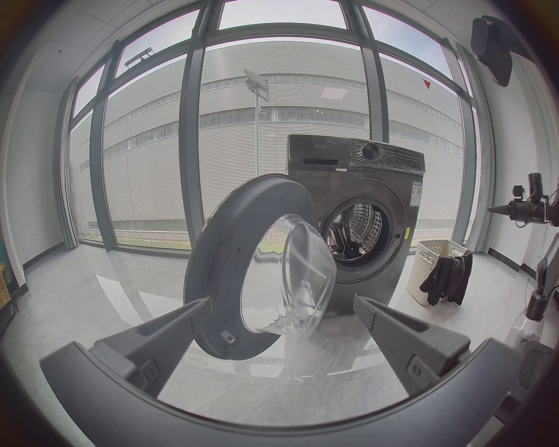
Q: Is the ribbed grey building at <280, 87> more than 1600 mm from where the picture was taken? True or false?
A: False.
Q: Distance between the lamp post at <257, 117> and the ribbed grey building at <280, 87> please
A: approx 308 mm
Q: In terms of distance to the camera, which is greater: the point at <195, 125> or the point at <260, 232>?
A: The point at <195, 125> is the farther one.
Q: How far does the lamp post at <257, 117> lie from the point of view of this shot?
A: Estimated at 982 mm.
